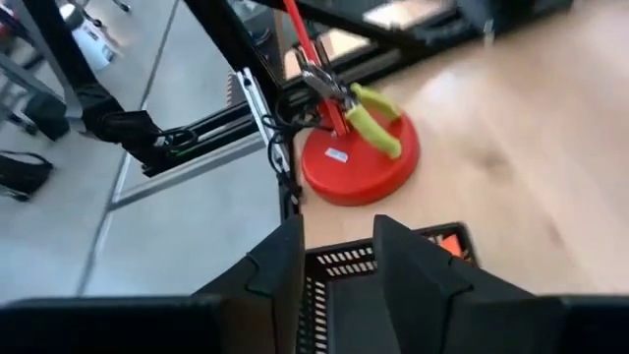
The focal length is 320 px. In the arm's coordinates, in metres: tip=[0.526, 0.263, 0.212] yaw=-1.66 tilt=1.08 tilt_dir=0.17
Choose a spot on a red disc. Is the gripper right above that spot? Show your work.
Red disc: pixel (359, 156)
Going straight down, the gripper lands at: (439, 343)
Error right in the image ~ -0.042 m
Error up in the image ~ 0.194 m
Image right, in the arm's axes = (cos(yaw), sin(yaw)) = (cos(-1.66), sin(-1.66)) = (-0.089, -0.996)
Image up, in the arm's axes = (-sin(yaw), cos(yaw)) = (0.996, -0.089)
Move = error right * image right + error up * image up = -0.042 * (-0.089, -0.996) + 0.194 * (0.996, -0.089) = (0.197, 0.025) m
New position = tip + move = (0.526, 0.263) + (0.197, 0.025) = (0.723, 0.288) m
Length of the move = sqrt(0.197**2 + 0.025**2) = 0.199 m
Lined up (within 0.02 m)? 0.199 >= 0.02, so no
